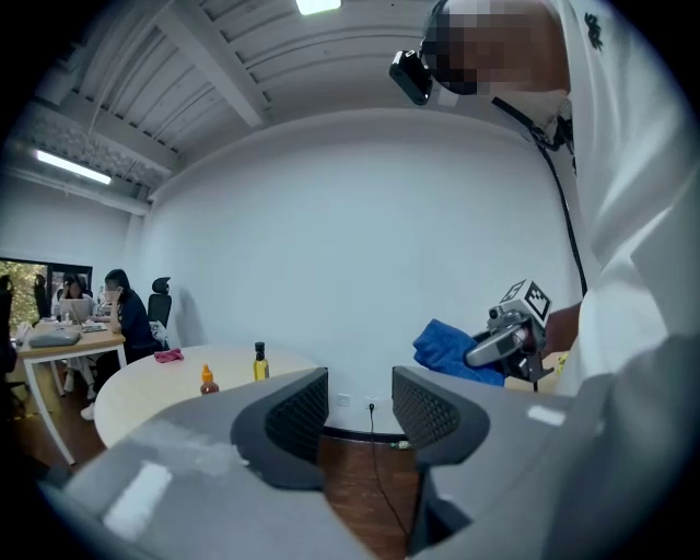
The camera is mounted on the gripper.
So which is further, the oil bottle located at [260, 361] or the point at [300, 207]?

point at [300, 207]

How far from the camera would you say the point at [257, 331] is (mm)? Just the number.

1124

Find out if the point at [400, 270] is farther than 1800 mm from the camera
Answer yes or no.

no

